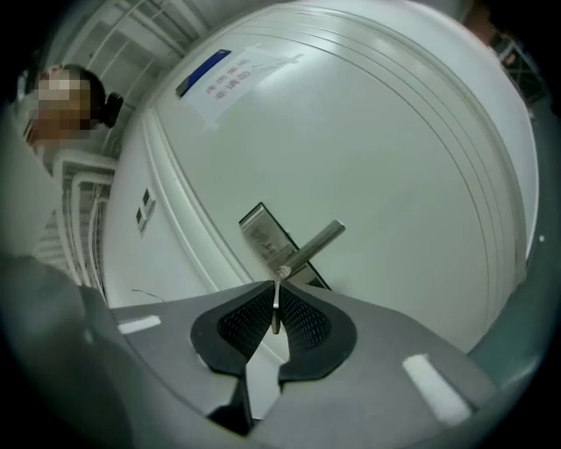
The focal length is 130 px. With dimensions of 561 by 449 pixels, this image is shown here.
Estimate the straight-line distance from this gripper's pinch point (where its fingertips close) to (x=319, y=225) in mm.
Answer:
160

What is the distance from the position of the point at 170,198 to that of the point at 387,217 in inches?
20.89

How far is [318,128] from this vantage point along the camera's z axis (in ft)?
0.748

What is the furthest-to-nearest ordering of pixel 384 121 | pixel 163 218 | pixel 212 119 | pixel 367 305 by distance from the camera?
pixel 163 218 → pixel 212 119 → pixel 384 121 → pixel 367 305

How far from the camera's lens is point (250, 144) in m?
0.264

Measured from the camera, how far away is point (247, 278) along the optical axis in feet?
0.918

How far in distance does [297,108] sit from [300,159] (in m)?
0.125

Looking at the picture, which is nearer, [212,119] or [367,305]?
[367,305]

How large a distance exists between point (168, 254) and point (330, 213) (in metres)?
0.493

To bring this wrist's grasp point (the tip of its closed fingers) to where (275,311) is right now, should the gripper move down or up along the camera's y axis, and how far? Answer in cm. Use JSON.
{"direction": "down", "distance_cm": 2.5}

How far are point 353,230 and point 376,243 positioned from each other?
0.052m

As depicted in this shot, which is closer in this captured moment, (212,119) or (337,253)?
(337,253)

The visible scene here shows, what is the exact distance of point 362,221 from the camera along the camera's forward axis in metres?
0.219

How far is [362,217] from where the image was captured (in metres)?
0.218

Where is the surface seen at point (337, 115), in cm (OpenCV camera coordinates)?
(11.8, -21.8, 21.7)

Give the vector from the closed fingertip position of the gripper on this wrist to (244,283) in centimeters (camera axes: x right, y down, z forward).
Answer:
(-7.4, 9.0, 17.4)

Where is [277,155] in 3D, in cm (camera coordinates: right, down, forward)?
(-0.4, -13.2, 25.1)

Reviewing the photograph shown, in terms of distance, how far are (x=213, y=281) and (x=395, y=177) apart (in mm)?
451

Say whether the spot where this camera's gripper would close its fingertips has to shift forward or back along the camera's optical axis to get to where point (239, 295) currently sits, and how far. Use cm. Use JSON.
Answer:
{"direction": "back", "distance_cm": 2.9}

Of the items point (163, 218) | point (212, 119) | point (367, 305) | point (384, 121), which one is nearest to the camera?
point (367, 305)

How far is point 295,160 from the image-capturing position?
0.243 m

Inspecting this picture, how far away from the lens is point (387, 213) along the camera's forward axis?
20.6 centimetres

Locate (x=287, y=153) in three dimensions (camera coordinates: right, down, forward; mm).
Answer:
(17, -134, 246)

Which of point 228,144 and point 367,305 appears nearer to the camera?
point 367,305

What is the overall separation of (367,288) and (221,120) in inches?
20.45

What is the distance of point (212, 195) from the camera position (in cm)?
29.2

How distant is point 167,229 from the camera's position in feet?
1.146
